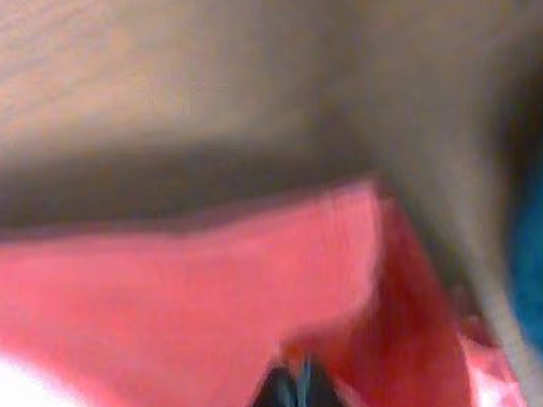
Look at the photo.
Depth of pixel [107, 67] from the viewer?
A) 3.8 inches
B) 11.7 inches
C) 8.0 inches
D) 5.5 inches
C
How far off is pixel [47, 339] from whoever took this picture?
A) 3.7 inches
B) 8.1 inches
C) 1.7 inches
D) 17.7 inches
B
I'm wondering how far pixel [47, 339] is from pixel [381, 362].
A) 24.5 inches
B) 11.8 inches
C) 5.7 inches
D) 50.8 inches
C
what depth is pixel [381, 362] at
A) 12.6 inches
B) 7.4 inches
B
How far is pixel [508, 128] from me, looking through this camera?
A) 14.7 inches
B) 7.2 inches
B
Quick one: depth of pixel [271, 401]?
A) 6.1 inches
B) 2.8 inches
B
